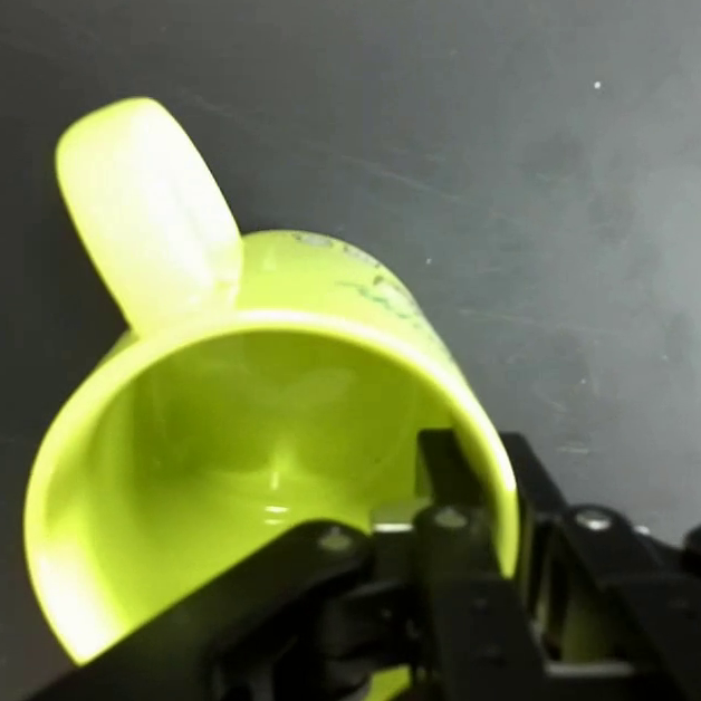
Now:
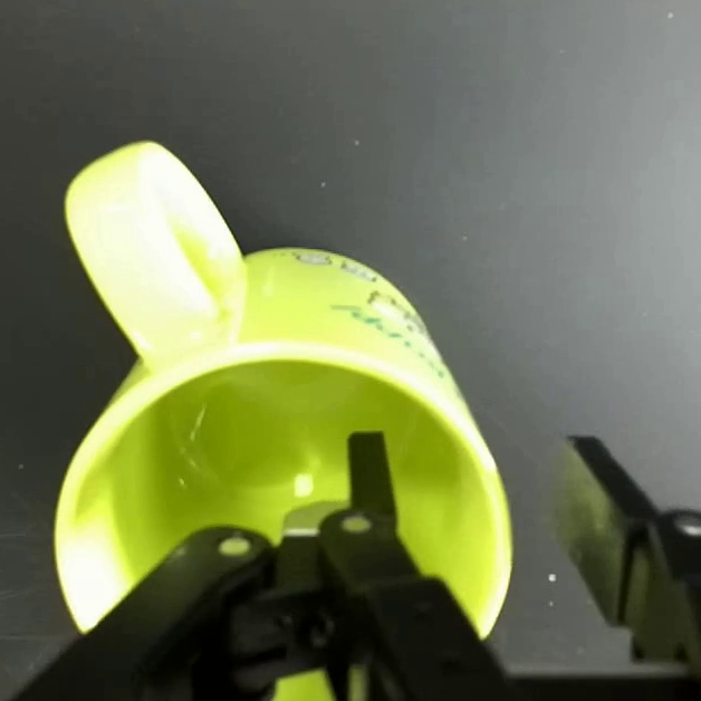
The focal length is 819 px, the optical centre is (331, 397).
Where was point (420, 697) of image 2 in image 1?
on the gripper
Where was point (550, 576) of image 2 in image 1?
out of view
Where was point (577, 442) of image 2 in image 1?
moved
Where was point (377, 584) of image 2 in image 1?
on the gripper
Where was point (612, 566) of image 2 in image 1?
on the gripper
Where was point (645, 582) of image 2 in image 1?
on the gripper
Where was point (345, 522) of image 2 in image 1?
on the gripper
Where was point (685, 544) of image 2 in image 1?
on the gripper
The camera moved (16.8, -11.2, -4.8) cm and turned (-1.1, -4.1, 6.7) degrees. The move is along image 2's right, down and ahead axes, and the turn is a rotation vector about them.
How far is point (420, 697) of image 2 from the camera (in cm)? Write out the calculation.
Same point in image 1: it moves with the camera, so can't triangulate
Estimated depth ~ 8.2 cm
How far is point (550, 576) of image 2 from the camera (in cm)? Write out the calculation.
Same point in image 1: out of view, so can't triangulate
Estimated depth ~ 26.9 cm
